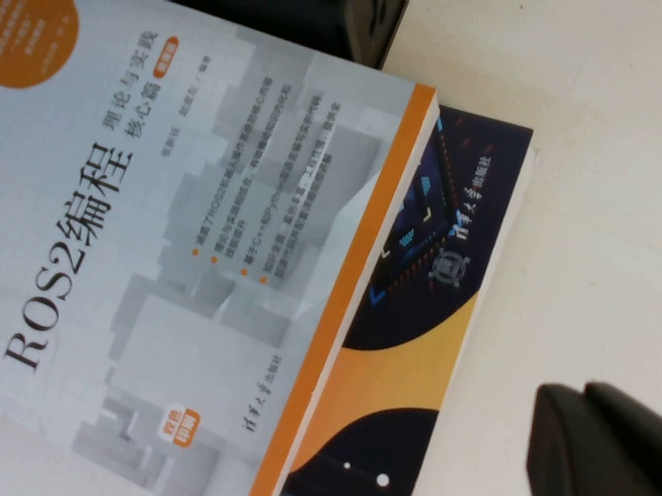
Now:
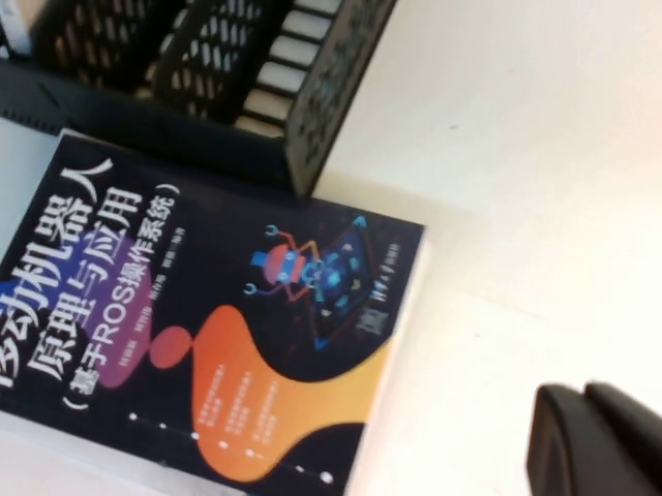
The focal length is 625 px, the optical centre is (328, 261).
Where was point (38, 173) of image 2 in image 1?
hidden
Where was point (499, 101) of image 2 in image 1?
out of view
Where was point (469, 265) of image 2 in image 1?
[587, 183]
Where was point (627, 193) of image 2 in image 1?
out of view
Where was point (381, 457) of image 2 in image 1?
[454, 437]
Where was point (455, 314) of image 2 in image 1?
[564, 252]
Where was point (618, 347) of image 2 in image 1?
out of view
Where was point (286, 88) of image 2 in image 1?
out of view
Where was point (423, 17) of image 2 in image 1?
out of view
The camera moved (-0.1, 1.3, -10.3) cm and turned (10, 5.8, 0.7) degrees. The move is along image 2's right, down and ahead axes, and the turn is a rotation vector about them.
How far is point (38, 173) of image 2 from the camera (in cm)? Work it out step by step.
In image 1: hidden, so can't triangulate
Depth by eye ≈ 46.6 cm
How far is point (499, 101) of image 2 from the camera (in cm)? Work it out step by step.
In image 1: out of view, so can't triangulate
Depth by eye ≈ 45.7 cm
